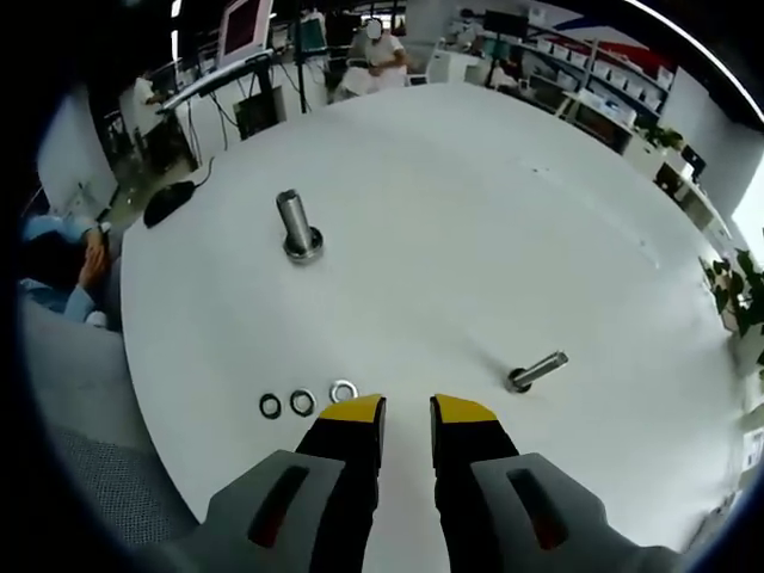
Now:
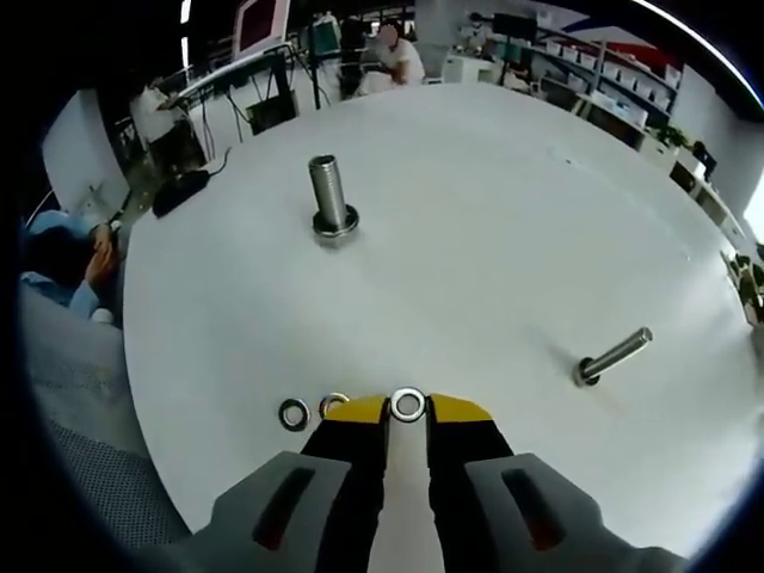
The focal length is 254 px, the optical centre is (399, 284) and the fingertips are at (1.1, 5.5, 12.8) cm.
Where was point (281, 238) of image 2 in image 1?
[258, 255]
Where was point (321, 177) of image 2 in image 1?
[287, 211]
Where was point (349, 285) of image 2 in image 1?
[314, 300]
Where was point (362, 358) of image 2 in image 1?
[323, 361]
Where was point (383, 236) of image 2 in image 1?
[347, 253]
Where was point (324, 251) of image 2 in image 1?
[293, 269]
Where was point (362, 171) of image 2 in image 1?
[333, 185]
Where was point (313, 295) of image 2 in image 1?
[284, 308]
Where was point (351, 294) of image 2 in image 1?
[315, 307]
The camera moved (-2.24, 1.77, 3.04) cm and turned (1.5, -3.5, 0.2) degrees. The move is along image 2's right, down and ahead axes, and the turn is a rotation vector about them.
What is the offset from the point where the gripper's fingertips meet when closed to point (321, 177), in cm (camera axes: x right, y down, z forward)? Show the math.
Same point in image 1: (287, 211)
Lens distortion: too large to triangulate
Depth by eye ≈ 14.2 cm
Right of the camera ≈ -4.8 cm
Down from the camera ≈ -6.7 cm
Offset = (right, down, depth) − fingertips = (-4.8, -6.7, 14.2) − (1.1, 5.5, 12.8) = (-5.9, -12.2, 1.4) cm
Between the fingers? no
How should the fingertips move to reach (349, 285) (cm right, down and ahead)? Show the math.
Same point in image 1: (314, 300)
Lens distortion: small
Without the rotation = (314, 300) rotated by (-1.5, 3.5, -0.2) degrees = (331, 307)
Disparity in y = 307 − 285 = 22 px
Pixels from centre = 307 − 284 = 23 px
Depth = (focal length × move down − pixels from centre × move ahead) ÷ disparity = (254 × 1.77 − 23 × 3.04) ÷ 22 = (449.58 − 69.92) ÷ 22 = 379.66 ÷ 22 = 17.3 cm
Right of the camera = (x − centre x) × depth ÷ focal length = (349 − 399) × 17.3 ÷ 254 = -3.4 cm
Down from the camera = (y − centre y) × depth ÷ focal length = (285 − 284) × 17.3 ÷ 254 = 0.1 cm
Offset = (right, down, depth) − fingertips = (-3.4, 0.1, 17.3) − (1.1, 5.5, 12.8) = (-4.5, -5.4, 4.5) cm
Between the fingers? no
